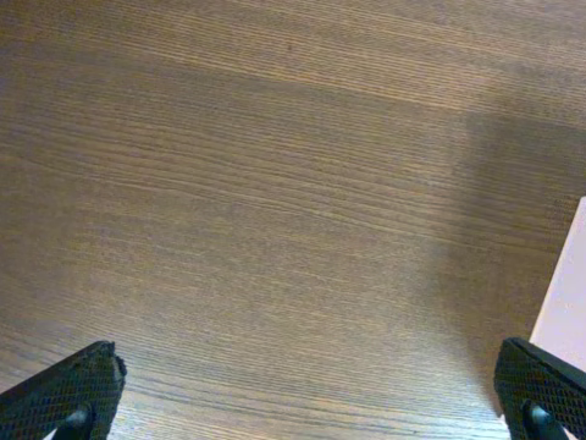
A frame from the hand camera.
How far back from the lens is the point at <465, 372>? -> About 30.1 centimeters
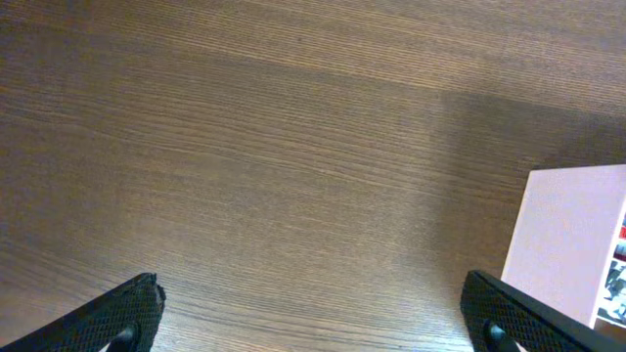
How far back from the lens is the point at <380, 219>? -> About 31.2 centimeters
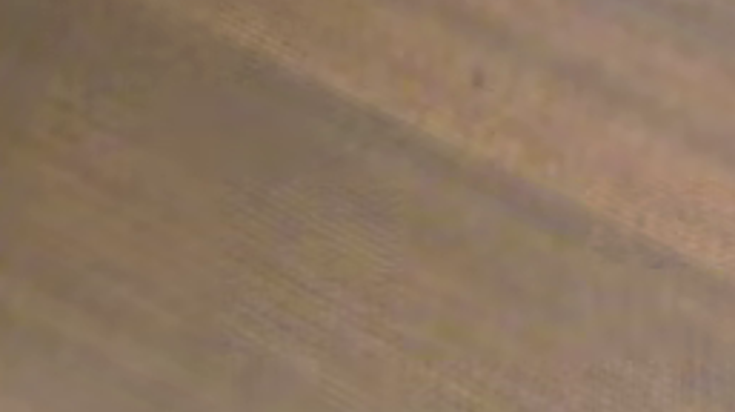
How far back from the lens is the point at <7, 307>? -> About 33.6 centimeters
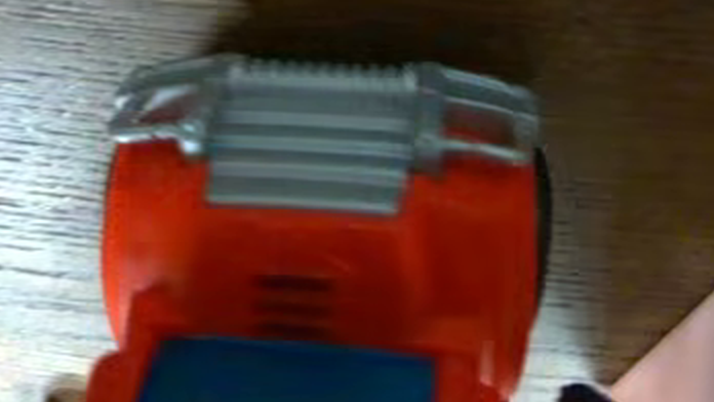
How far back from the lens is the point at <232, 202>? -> About 7.5 centimeters
